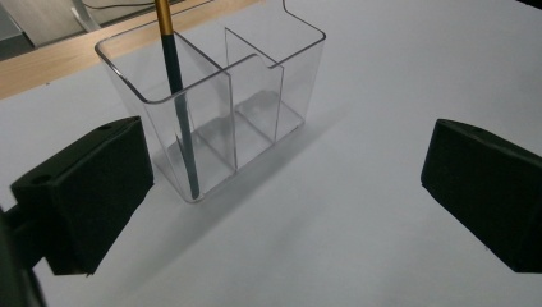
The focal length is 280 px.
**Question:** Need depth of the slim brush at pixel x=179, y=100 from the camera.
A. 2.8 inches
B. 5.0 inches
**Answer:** B.

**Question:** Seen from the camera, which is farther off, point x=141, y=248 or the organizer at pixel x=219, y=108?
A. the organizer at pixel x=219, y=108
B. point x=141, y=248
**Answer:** B.

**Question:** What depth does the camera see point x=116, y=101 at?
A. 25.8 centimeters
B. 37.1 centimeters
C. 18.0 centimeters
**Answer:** A.

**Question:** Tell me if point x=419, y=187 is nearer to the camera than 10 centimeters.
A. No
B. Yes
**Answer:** A.

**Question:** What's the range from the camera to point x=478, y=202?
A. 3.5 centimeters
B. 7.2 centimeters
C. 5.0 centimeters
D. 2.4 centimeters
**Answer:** B.

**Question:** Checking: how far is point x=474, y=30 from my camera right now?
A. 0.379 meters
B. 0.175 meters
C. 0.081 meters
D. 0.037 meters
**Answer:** A.

